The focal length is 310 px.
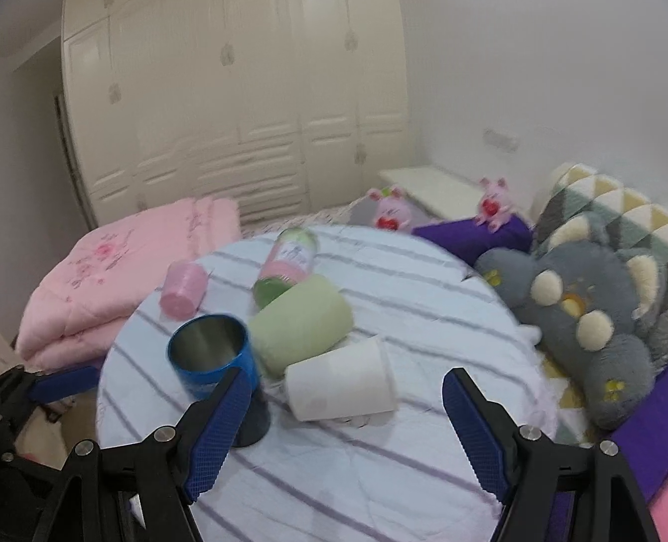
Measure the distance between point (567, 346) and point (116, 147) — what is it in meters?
2.444

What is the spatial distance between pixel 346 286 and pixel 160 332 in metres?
0.273

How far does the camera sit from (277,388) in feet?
0.947

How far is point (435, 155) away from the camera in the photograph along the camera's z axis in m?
1.789

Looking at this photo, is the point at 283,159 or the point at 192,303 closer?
the point at 192,303

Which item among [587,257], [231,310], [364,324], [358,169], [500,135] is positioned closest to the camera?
[364,324]

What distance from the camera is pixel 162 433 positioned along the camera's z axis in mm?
69

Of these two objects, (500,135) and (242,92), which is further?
(242,92)

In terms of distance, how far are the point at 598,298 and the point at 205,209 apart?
156.4 cm

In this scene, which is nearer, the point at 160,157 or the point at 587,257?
the point at 587,257

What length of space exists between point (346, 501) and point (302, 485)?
0.039 metres

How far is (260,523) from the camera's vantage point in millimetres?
169

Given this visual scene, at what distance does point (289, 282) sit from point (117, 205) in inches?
81.56

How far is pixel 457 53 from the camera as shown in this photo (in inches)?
48.69

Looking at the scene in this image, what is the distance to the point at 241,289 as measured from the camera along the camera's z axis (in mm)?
443

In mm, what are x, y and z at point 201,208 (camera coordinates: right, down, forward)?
(-659, -319, 1415)

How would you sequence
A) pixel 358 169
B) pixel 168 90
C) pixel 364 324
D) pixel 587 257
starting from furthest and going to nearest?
pixel 358 169 > pixel 168 90 > pixel 587 257 > pixel 364 324

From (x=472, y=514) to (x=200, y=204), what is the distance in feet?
5.314

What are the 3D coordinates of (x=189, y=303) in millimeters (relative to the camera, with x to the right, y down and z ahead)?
(-196, 41, 383)

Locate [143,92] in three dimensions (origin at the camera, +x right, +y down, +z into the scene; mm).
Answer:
(-1208, -1156, 1432)

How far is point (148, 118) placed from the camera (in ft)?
5.029

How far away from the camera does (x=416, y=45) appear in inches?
61.29

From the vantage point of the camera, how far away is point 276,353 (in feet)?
0.896
